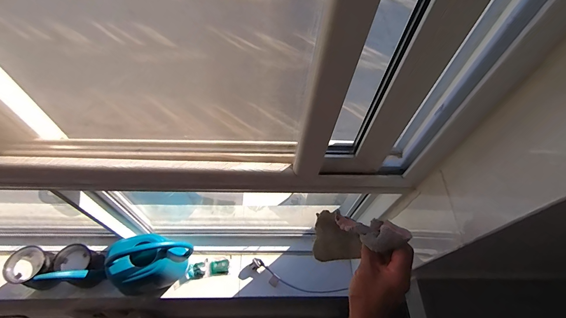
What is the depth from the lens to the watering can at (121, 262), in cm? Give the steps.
Edges: (33, 278), (193, 250)
Actual span across the view ~ 47.0 cm
Span in pixels = sqrt((193 - 33)**2 + (278 - 250)**2) = 162 px
Focal length ~ 290 px
Distance = focal length * actual span / span in pixels = 290 * 47.0 / 162 = 84.1 cm
